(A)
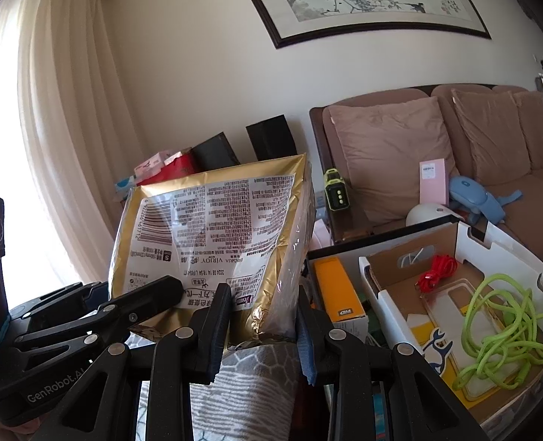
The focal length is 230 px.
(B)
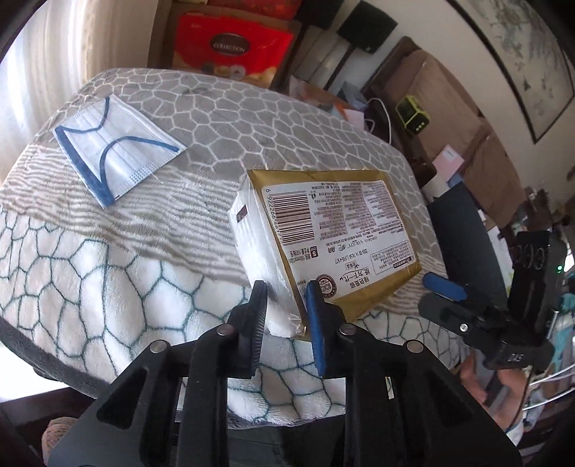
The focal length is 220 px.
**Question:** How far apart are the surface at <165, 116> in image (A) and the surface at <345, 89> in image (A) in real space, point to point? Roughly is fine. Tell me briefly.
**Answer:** Around 40 inches, point to point.

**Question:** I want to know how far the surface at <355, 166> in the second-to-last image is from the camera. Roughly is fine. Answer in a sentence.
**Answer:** I'd say 34 inches.

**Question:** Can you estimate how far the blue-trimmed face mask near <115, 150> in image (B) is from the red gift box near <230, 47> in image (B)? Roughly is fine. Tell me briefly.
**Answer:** Around 21 inches, point to point.

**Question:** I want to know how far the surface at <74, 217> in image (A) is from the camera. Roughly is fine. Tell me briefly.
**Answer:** 24 inches.

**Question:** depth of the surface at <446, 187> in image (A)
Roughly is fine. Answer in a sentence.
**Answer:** The camera is 25 inches from the surface at <446, 187> in image (A).

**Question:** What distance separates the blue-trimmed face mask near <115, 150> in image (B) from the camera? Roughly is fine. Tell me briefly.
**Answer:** Somewhere near 6 inches.

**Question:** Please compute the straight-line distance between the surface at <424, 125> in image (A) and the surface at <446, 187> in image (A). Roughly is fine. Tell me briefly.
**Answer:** roughly 12 inches

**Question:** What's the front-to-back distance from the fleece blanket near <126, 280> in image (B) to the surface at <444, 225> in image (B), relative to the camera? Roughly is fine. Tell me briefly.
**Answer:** Estimated 9 inches.

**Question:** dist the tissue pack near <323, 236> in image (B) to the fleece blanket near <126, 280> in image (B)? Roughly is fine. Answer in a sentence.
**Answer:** That's roughly 5 inches.

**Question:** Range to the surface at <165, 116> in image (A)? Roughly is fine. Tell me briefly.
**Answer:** Depth: 44 inches.

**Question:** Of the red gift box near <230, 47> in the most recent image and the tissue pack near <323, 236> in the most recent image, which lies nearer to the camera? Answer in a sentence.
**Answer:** The tissue pack is nearer the lens.

